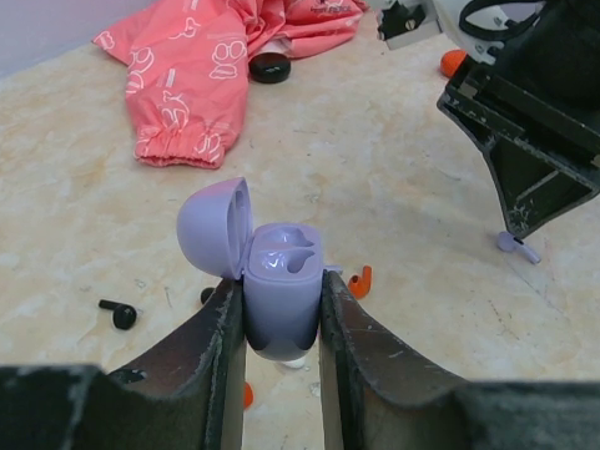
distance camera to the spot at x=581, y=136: 10.0 inches.
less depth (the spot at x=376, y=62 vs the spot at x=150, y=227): The spot at x=150, y=227.
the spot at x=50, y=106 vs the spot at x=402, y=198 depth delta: 4.6 inches.
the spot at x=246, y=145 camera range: 18.3 inches.
